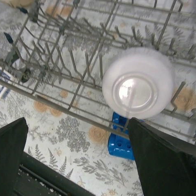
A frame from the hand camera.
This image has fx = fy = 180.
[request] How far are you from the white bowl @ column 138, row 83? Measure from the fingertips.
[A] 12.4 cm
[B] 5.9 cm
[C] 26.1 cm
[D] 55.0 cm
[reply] A
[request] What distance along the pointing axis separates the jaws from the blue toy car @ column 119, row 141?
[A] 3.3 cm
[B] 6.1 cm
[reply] B
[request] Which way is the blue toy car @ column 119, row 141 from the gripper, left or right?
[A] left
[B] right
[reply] B
